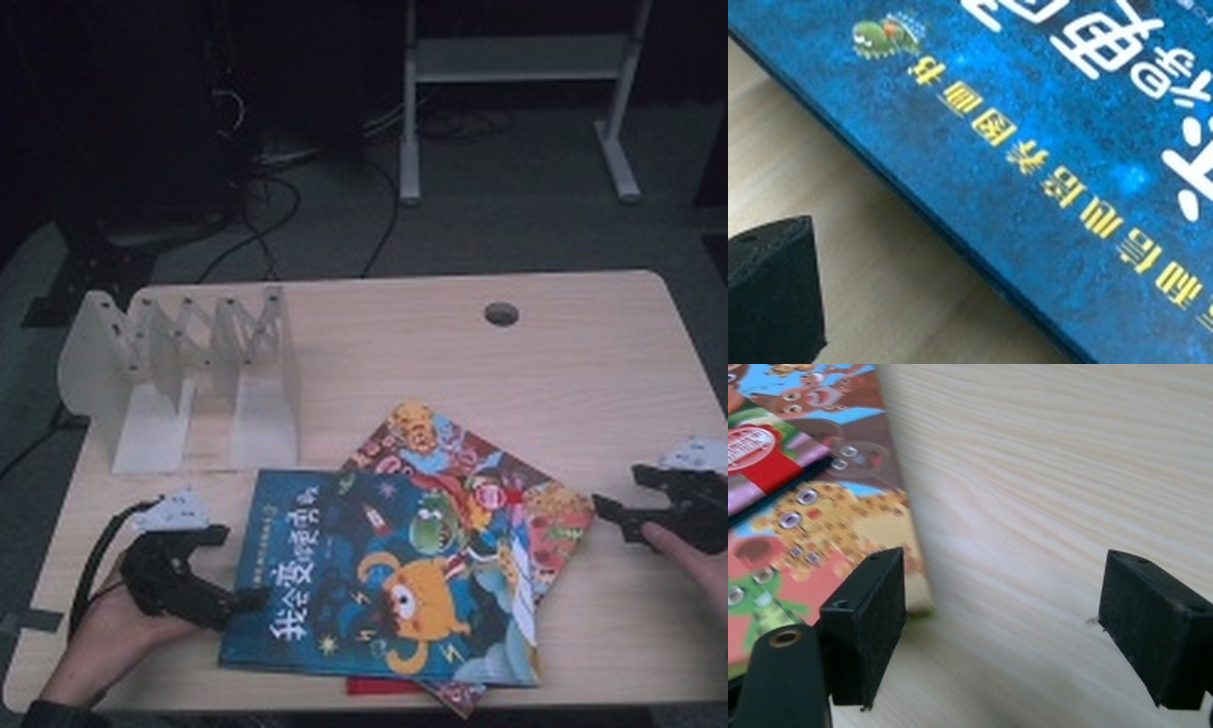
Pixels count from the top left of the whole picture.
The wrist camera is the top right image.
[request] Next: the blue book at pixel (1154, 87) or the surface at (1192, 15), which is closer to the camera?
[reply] the blue book at pixel (1154, 87)
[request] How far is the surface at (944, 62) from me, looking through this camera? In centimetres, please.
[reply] 11.7 centimetres
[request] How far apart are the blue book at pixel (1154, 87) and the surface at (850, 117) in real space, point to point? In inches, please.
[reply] 2.6 inches
